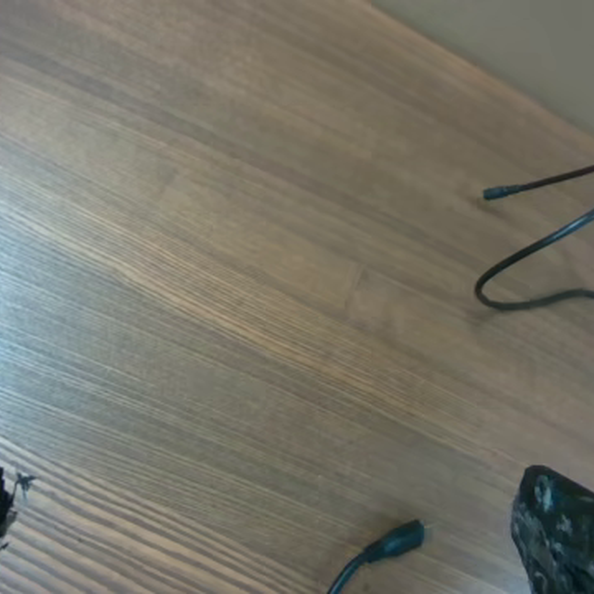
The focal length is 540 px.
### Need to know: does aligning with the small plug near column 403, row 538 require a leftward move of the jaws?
No.

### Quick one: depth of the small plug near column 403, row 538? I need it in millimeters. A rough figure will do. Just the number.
350

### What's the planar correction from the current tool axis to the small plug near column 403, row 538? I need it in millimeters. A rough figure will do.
right 90, down 224

